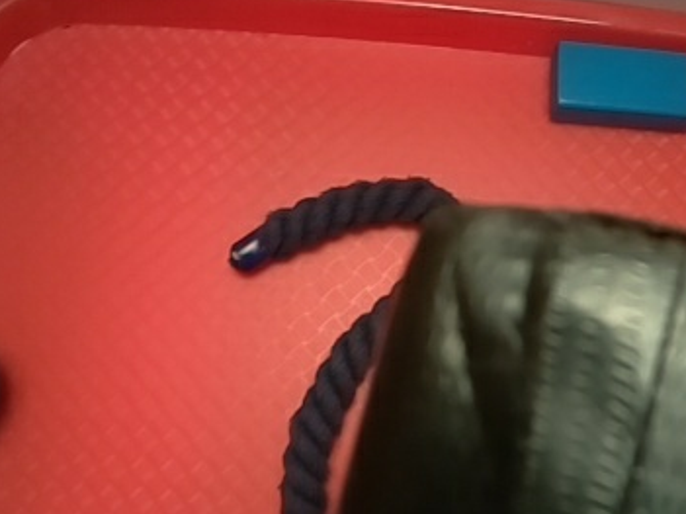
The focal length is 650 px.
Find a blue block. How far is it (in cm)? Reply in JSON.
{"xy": [620, 86], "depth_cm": 26.0}
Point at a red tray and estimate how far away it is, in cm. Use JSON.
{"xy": [120, 116], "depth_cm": 26.1}
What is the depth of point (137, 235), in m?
0.26
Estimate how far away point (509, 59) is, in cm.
27.3
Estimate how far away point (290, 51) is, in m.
0.27
